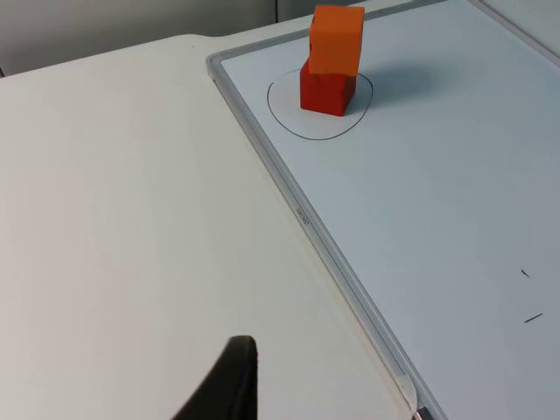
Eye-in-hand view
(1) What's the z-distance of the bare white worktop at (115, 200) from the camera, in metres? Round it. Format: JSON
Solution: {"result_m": 0.53}
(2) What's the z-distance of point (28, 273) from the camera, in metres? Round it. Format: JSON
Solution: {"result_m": 0.48}
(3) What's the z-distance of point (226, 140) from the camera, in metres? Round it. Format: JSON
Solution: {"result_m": 0.59}
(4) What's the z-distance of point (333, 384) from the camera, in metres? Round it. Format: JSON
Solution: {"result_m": 0.40}
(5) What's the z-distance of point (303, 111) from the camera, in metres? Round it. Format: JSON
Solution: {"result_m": 0.61}
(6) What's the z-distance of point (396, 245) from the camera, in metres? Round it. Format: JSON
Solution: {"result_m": 0.48}
